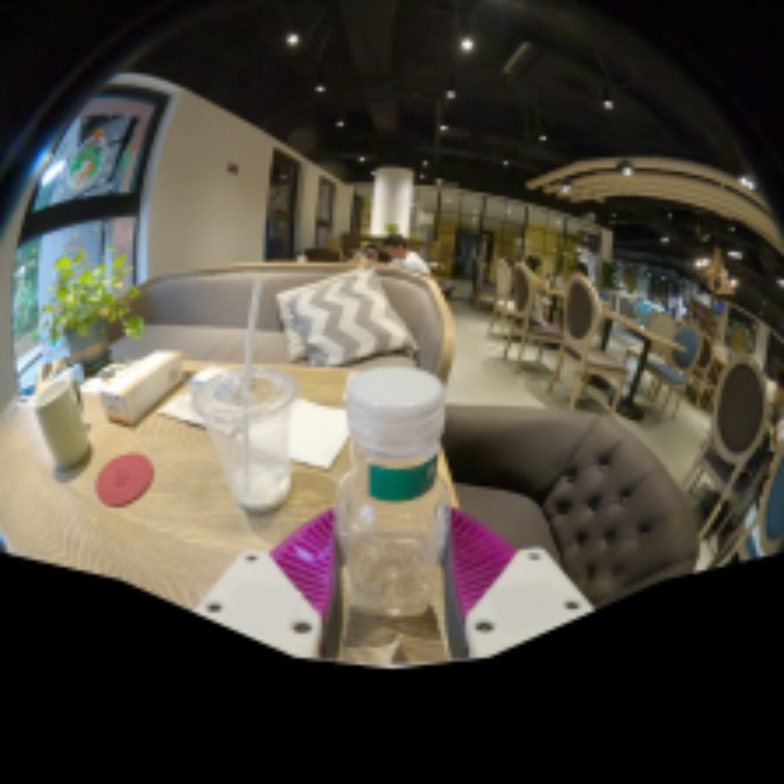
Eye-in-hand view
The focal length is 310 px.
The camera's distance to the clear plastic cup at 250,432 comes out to twenty centimetres.
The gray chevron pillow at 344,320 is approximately thirty-eight centimetres in width.
